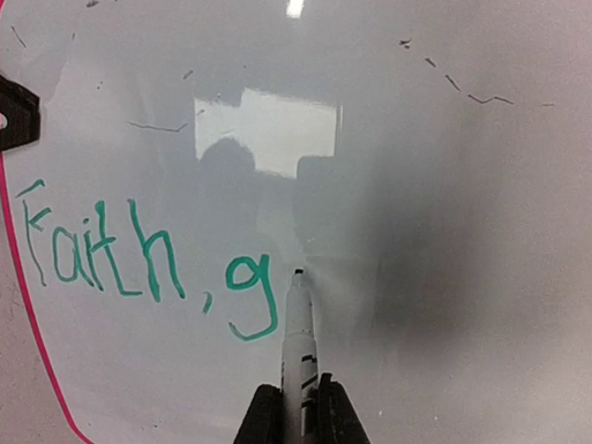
How far is pixel (167, 81) from where the picture was taken?
(A) 13.2 cm
(B) 6.4 cm
A
Is the gap between the camera and pixel (181, 4) smaller than 20 cm?
(A) Yes
(B) No
A
Pixel (551, 290) and pixel (167, 81): distance?
(A) 1.9 cm
(B) 4.0 cm
(C) 8.2 cm
(D) 16.8 cm
D
Range to pixel (4, 419)?
(A) 14.4 cm
(B) 90.6 cm
(C) 49.1 cm
(D) 26.6 cm
D
From this vantage point, how far off is pixel (477, 407)?
(A) 16.1 cm
(B) 24.8 cm
A
Estimate the distance from the camera to pixel (278, 207).
(A) 14.2 cm
(B) 25.6 cm
(C) 7.9 cm
A
Judge whether pixel (357, 264) lies more than 40 cm away from the camera.
(A) No
(B) Yes
A
